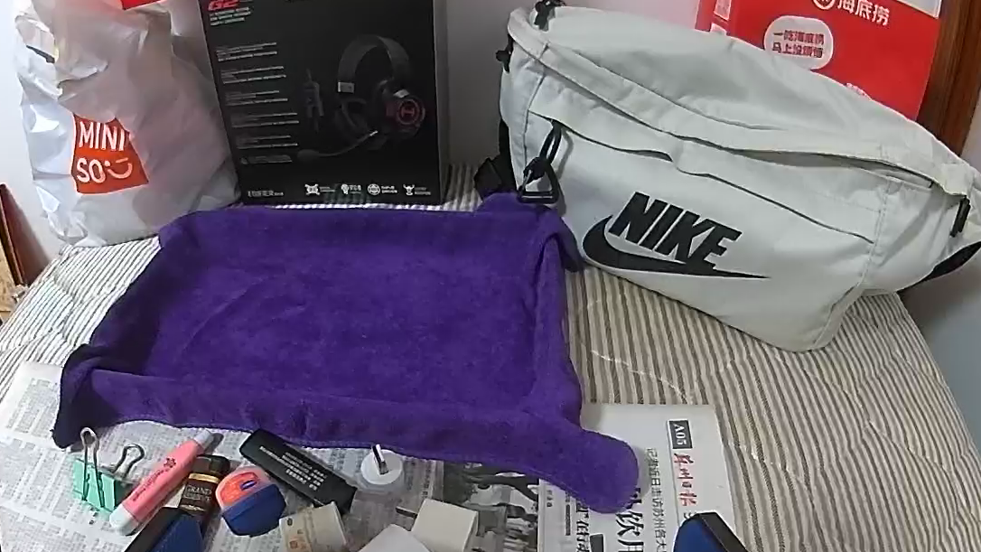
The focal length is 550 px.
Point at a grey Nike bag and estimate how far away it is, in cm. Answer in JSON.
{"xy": [744, 192], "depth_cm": 32.6}
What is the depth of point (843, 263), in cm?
30.0
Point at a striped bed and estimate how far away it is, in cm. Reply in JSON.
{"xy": [835, 427], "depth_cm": 31.7}
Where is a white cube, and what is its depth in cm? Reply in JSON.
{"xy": [446, 531], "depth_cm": 26.4}
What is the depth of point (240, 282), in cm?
44.5
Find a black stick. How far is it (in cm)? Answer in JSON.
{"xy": [297, 468], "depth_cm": 30.9}
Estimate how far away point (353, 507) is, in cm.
30.4
